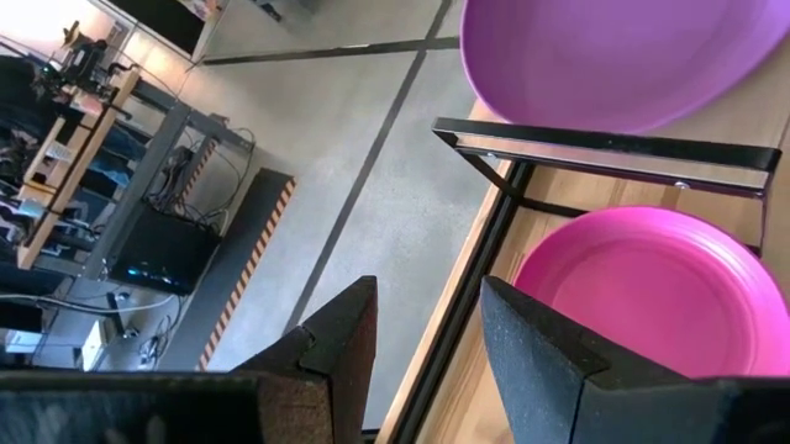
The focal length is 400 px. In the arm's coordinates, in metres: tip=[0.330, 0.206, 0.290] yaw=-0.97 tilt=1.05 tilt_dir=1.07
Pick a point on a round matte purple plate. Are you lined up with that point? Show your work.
Round matte purple plate: at (601, 65)
Going straight down, the gripper lands at: (646, 403)
Gap right in the image ~ 0.056 m, ignoring height (the point only appears left of the landing spot because of the viewpoint)
Gap up in the image ~ 0.200 m
Image right, in the arm's axes = (cos(yaw), sin(yaw)) = (cos(-0.97), sin(-0.97)) = (0.565, -0.825)
Image up, in the arm's axes = (-sin(yaw), cos(yaw)) = (0.825, 0.565)
Move = gap right * image right + gap up * image up = 0.056 * (0.565, -0.825) + 0.200 * (0.825, 0.565) = (0.197, 0.067) m
Target = tip + move = (0.330, 0.206) + (0.197, 0.067) = (0.527, 0.273) m
Distance to move = sqrt(0.197**2 + 0.067**2) = 0.208 m
Lined up (within 0.02 m)? 0.208 >= 0.02, so no
